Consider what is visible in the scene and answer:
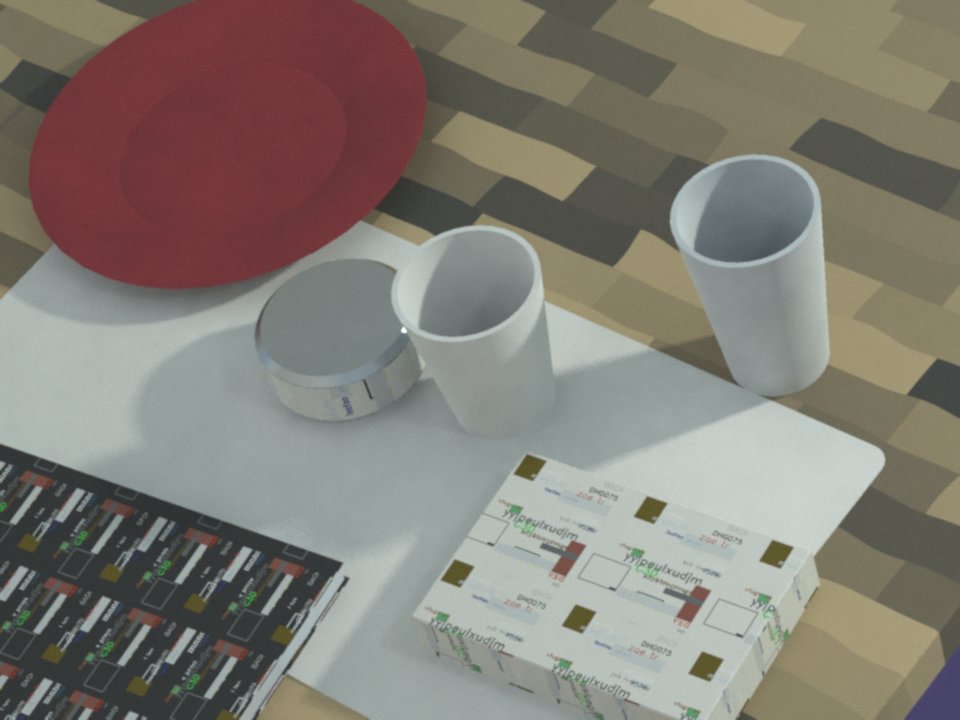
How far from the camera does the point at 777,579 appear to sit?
4.844ft

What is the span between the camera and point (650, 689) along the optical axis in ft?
4.77

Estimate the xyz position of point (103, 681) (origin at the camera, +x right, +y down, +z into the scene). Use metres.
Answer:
(-0.178, 0.152, 1.543)

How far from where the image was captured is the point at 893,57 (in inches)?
67.46

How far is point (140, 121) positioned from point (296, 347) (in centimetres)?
23.8

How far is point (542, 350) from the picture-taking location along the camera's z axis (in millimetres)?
1571

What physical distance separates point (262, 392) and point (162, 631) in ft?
0.52

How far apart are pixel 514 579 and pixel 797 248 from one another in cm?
20.1

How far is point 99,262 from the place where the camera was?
172.1cm

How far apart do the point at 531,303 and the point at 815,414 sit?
151mm

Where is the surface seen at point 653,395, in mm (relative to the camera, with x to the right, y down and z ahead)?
(85, 17, 1600)

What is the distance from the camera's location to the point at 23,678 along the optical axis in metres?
1.55

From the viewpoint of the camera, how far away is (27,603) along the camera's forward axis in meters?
1.58

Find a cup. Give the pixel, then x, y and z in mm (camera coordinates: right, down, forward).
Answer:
(768, 293), at (134, -31, 1514)

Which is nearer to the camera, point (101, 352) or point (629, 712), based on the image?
point (629, 712)

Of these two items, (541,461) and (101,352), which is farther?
(101,352)

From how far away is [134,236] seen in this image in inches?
68.39

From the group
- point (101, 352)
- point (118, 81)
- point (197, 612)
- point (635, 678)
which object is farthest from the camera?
point (118, 81)
